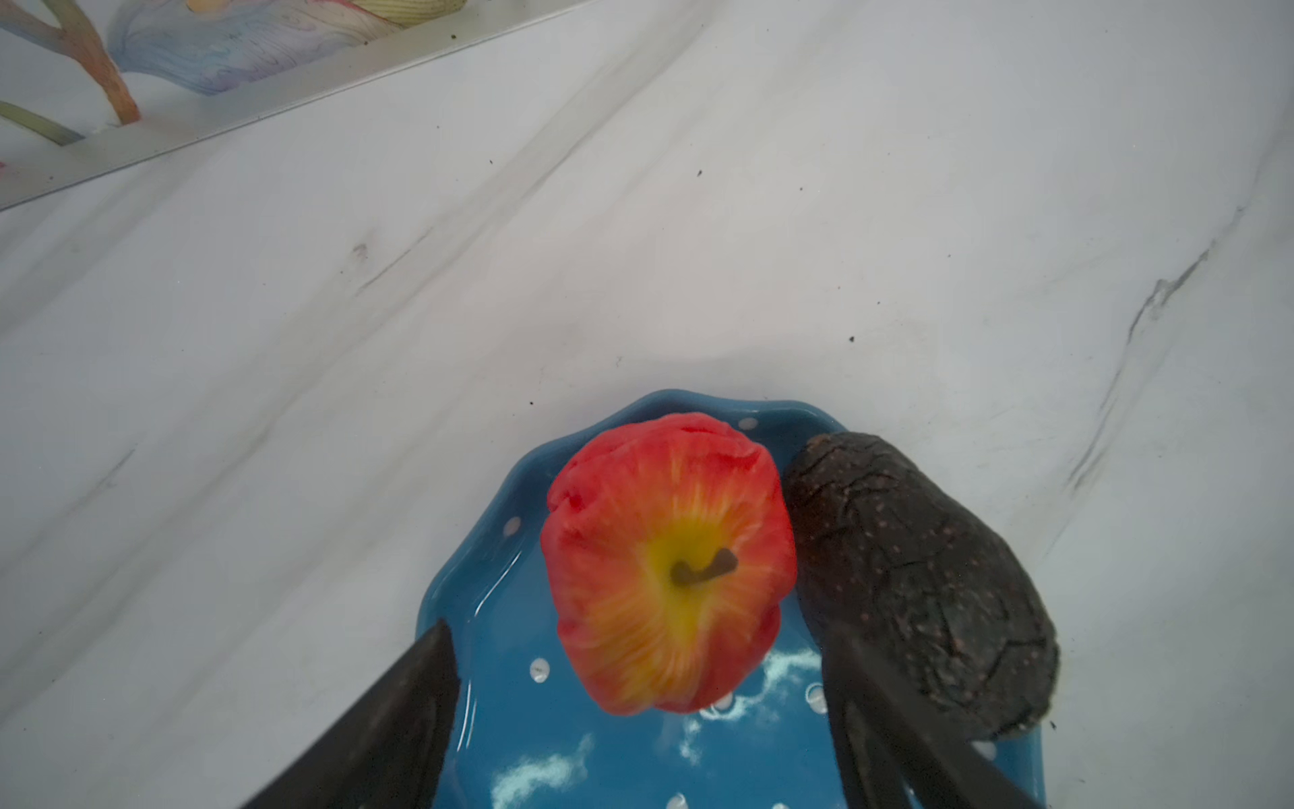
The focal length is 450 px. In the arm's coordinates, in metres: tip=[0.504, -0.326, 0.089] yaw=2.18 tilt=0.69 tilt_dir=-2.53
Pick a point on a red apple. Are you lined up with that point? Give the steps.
Red apple: pixel (666, 560)
Going straight down, the gripper lands at: (641, 650)
Offset right in the image ~ 0.006 m
Offset up in the image ~ 0.017 m
Image right, in the arm's axes = (cos(yaw), sin(yaw)) = (cos(2.18), sin(2.18)) = (-0.572, 0.820)
Image up, in the arm's axes = (-sin(yaw), cos(yaw)) = (-0.820, -0.572)
Move = offset right * image right + offset up * image up = 0.006 * (-0.572, 0.820) + 0.017 * (-0.820, -0.572) = (-0.017, -0.005) m
Target = tip + move = (0.504, -0.326) + (-0.017, -0.005) = (0.487, -0.331) m
Length of the move = sqrt((-0.017)**2 + (-0.005)**2) = 0.018 m
Lined up (within 0.02 m)? 0.018 < 0.02, so yes
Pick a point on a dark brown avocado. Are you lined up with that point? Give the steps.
Dark brown avocado: pixel (925, 580)
Going straight down, the gripper lands at: (641, 650)
Offset right in the image ~ 0.066 m
Offset up in the image ~ 0.011 m
Image right, in the arm's axes = (cos(yaw), sin(yaw)) = (cos(2.18), sin(2.18)) = (-0.572, 0.820)
Image up, in the arm's axes = (-sin(yaw), cos(yaw)) = (-0.820, -0.572)
Move = offset right * image right + offset up * image up = 0.066 * (-0.572, 0.820) + 0.011 * (-0.820, -0.572) = (-0.047, 0.048) m
Target = tip + move = (0.504, -0.326) + (-0.047, 0.048) = (0.457, -0.278) m
Length of the move = sqrt((-0.047)**2 + 0.048**2) = 0.067 m
Lined up (within 0.02 m)? 0.067 >= 0.02, so no
